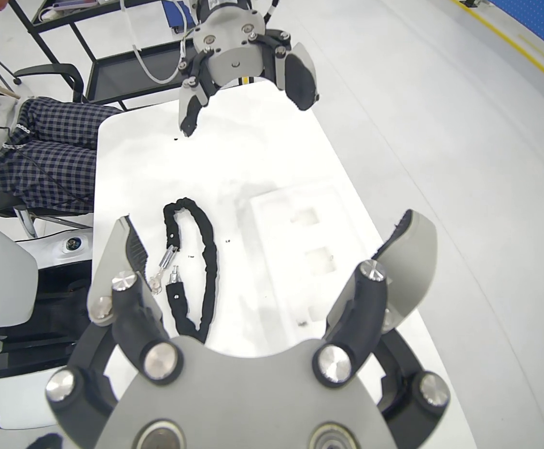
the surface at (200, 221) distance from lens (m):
0.487
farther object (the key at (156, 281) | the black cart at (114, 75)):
black cart
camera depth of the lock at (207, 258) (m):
0.463
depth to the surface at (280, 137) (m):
0.585
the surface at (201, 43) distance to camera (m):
0.207
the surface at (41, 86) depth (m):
1.458
